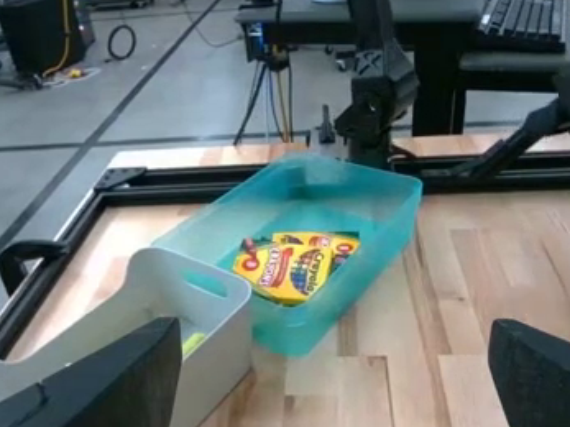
Question: Give the depth of pixel (539, 422) relative to the camera. A rough figure will do.
Answer: 9 centimetres

Question: In terms of distance to the camera, which is greater: pixel (105, 393) or the yellow packs @ (296, 258)?
Answer: The yellow packs @ (296, 258)

Question: Quick one: depth of pixel (0, 91)? A rough figure will do.
Answer: 405 centimetres

Question: distance from camera to pixel (465, 55)? A rough figure will do.
Answer: 99 centimetres

Question: Out of pixel (23, 105) and pixel (181, 194), which one is the farther away?
Answer: Pixel (23, 105)

Question: camera to pixel (301, 388) distance pls
A rough figure will do.
Answer: 45 centimetres

